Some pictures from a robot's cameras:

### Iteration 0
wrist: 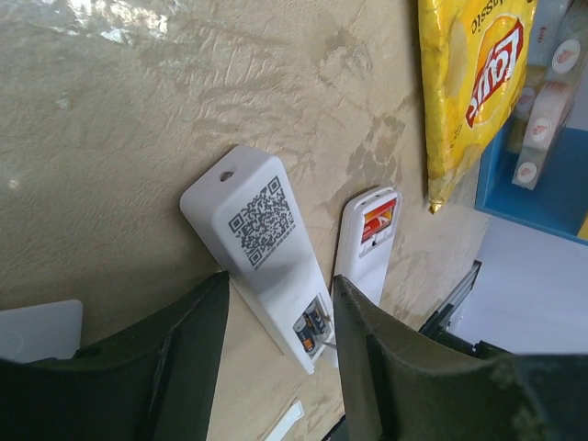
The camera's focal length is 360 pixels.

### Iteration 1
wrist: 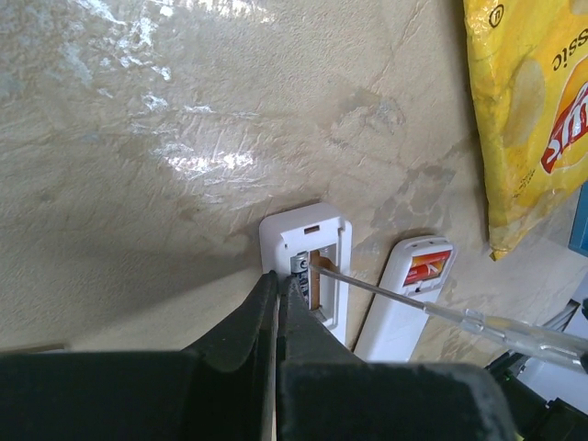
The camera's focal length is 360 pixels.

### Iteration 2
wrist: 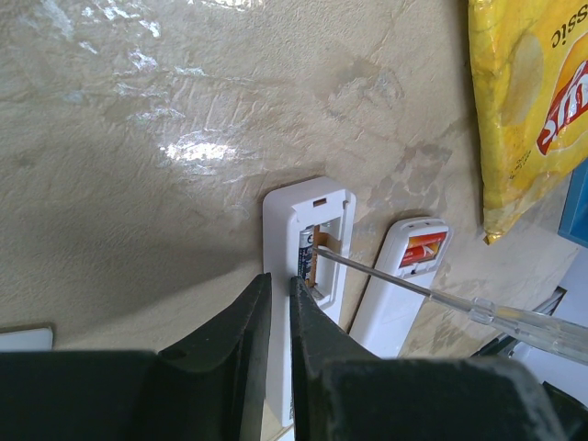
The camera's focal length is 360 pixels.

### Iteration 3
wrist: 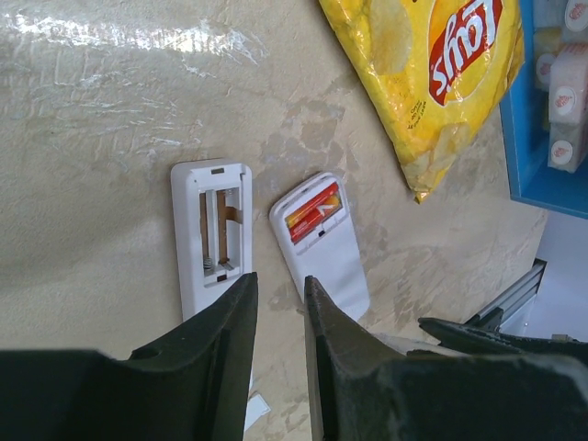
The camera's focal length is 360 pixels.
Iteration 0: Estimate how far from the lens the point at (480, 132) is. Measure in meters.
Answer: From the lens, the point at (480, 132) is about 0.313 m away.
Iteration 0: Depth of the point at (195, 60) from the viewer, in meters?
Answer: Along the camera's viewing axis, the point at (195, 60) is 0.110 m out.
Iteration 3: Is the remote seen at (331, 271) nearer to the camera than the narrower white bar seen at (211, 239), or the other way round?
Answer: Between the narrower white bar seen at (211, 239) and the remote seen at (331, 271), the one more in the foreground is the narrower white bar.
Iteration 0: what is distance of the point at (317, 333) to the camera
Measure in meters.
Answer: The camera sees the point at (317, 333) at a depth of 0.206 m.
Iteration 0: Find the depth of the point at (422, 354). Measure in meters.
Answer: The point at (422, 354) is at a depth of 0.074 m.
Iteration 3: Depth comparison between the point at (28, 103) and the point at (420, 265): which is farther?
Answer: Of the point at (28, 103) and the point at (420, 265), the more distant from the viewpoint is the point at (420, 265).
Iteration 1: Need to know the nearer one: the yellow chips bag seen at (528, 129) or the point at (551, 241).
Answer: Weighing the yellow chips bag seen at (528, 129) against the point at (551, 241) for camera distance, the nearer is the yellow chips bag seen at (528, 129).
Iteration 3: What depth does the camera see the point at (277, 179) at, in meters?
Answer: The camera depth at the point at (277, 179) is 0.218 m.
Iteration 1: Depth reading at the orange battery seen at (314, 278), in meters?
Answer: The camera is separated from the orange battery seen at (314, 278) by 0.160 m.
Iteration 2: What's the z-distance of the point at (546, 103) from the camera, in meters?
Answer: The estimated depth of the point at (546, 103) from the camera is 0.219 m.
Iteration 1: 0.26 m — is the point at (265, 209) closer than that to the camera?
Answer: Yes
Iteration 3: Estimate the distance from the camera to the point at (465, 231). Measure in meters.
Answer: The point at (465, 231) appears at a camera distance of 0.422 m.
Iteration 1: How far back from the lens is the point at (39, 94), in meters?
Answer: Judging by eye, the point at (39, 94) is 0.090 m from the camera.
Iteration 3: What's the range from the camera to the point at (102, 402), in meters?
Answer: Relative to the camera, the point at (102, 402) sits at a depth of 0.034 m.
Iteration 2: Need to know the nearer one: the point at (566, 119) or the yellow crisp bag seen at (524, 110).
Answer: Of the point at (566, 119) and the yellow crisp bag seen at (524, 110), the camera is closer to the yellow crisp bag seen at (524, 110).
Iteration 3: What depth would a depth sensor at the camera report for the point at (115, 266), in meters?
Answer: The camera is separated from the point at (115, 266) by 0.171 m.
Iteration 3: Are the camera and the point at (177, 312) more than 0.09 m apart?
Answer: Yes
